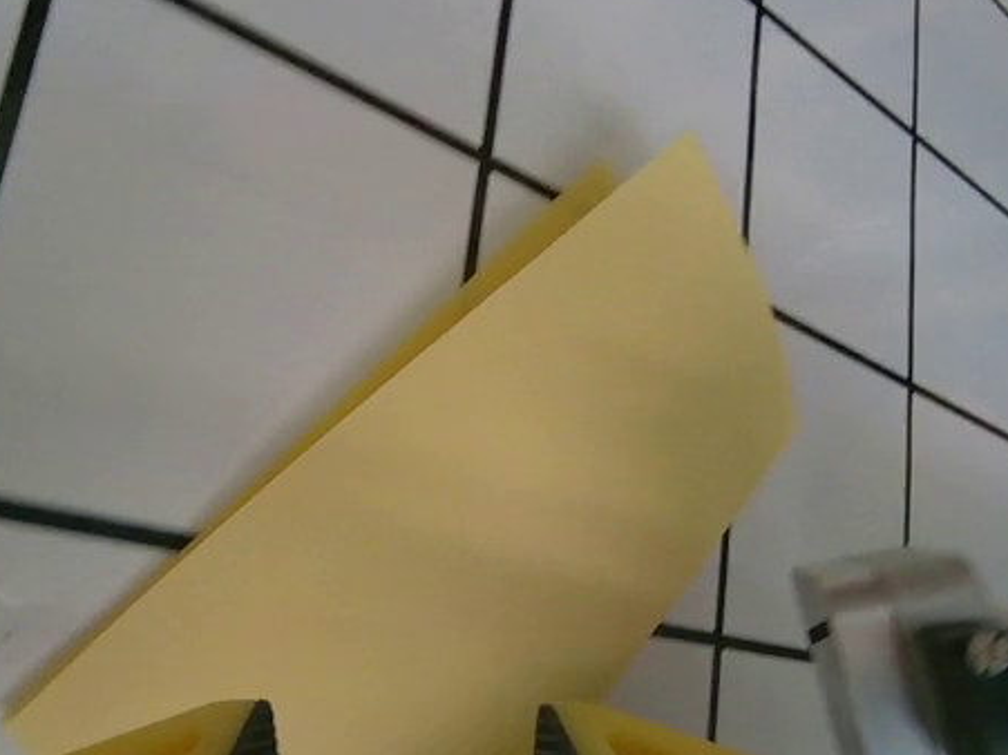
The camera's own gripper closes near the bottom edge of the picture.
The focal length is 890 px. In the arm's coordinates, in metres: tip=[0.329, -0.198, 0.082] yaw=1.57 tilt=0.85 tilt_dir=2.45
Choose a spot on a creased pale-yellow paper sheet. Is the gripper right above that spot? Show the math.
Creased pale-yellow paper sheet: pixel (466, 555)
Going straight down, the gripper lands at: (155, 671)
Gap right in the image ≈ 0.068 m
Gap up in the image ≈ 0.020 m
Image right, in the arm's axes = (cos(yaw), sin(yaw)) = (cos(1.57), sin(1.57)) = (0.001, 1.000)
Image up, in the arm's axes = (-sin(yaw), cos(yaw)) = (-1.000, 0.001)
Move = gap right · image right + gap up · image up = 0.068 · (0.001, 1.000) + 0.020 · (-1.000, 0.001) = (-0.020, 0.068) m
Goal = tip + move = (0.329, -0.198) + (-0.020, 0.068) = (0.309, -0.130) m
Length of the move = √((-0.020)² + 0.068²) = 0.071 m
Lined up (within 0.02 m)? 0.071 ≥ 0.02, so no
